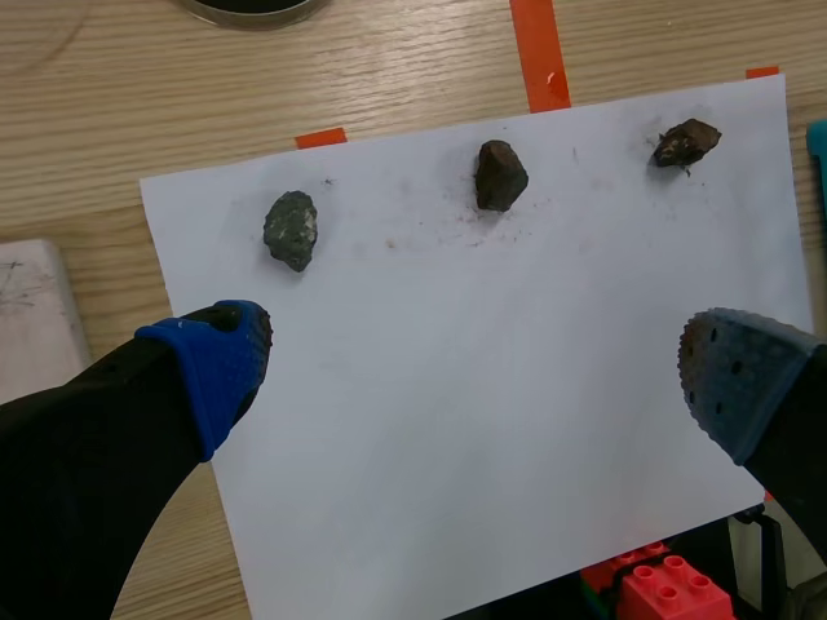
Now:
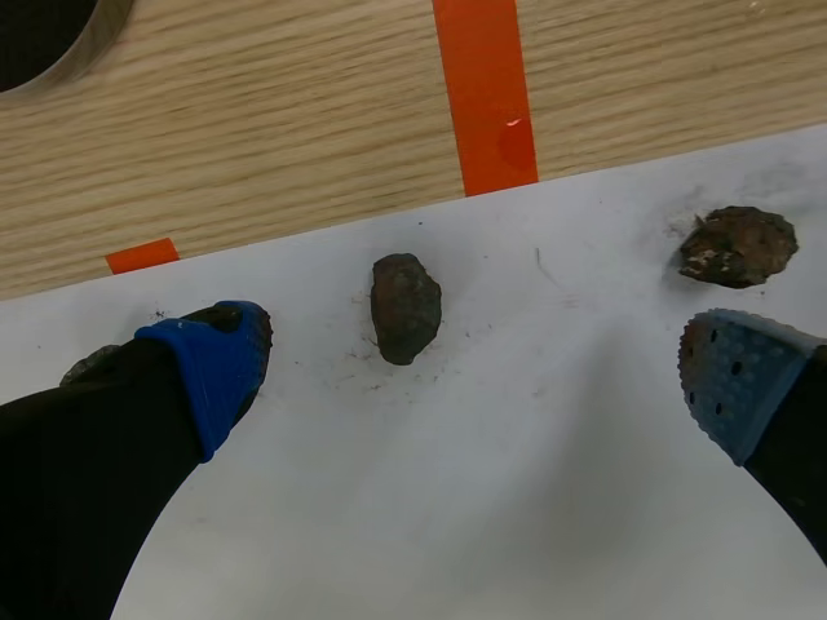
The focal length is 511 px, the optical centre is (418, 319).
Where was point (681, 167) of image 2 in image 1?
[647, 104]
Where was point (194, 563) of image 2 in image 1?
[323, 413]
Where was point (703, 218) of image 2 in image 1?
[664, 134]
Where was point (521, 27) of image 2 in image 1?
[556, 21]
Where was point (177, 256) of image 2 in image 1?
[346, 140]
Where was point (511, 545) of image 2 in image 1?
[572, 385]
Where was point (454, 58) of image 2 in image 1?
[521, 33]
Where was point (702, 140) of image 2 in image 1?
[655, 90]
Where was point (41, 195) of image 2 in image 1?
[258, 92]
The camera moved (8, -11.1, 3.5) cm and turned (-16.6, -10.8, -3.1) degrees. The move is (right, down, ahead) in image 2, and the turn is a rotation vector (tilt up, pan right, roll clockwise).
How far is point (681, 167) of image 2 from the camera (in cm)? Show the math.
In image 1: (647, 104)
Lens distortion: small
Without the rotation = (647, 104) rotated by (16.6, 10.8, 3.1) degrees = (862, -127)
Disparity in y = -127 - 167 = -294 px
Pixels from centre = -127 - 319 = -446 px
Depth = (focal length * move down - pixels from centre * move ahead) / disparity = (511 * (-11.1) - (-446) * 3.5) / (-294) = (-5672.1 - (-1561)) / (-294) = -4111.1 / (-294) = 14.0 cm
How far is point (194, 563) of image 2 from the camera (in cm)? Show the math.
In image 1: (323, 413)
Lens distortion: small
Without the rotation = (323, 413) rotated by (16.6, 10.8, 3.1) degrees = (421, 260)
Disparity in y = 260 - 563 = -303 px
Pixels from centre = 260 - 319 = -59 px
Depth = (focal length * move down - pixels from centre * move ahead) / disparity = (511 * (-11.1) - (-59) * 3.5) / (-303) = (-5672.1 - (-206.5)) / (-303) = -5465.6 / (-303) = 18.0 cm
